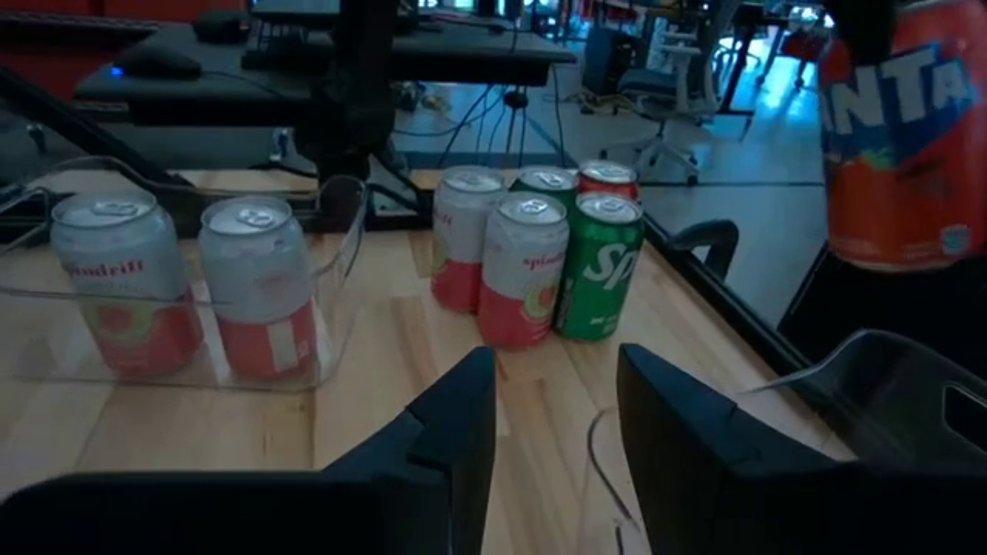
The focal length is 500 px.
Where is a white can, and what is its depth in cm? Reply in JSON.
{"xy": [252, 238], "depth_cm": 31.0}
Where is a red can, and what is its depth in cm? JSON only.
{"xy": [608, 176], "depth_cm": 46.2}
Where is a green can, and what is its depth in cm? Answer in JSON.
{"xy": [608, 225], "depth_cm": 38.7}
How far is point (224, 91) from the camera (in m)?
0.78
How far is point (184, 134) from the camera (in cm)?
81.5
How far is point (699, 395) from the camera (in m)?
0.08
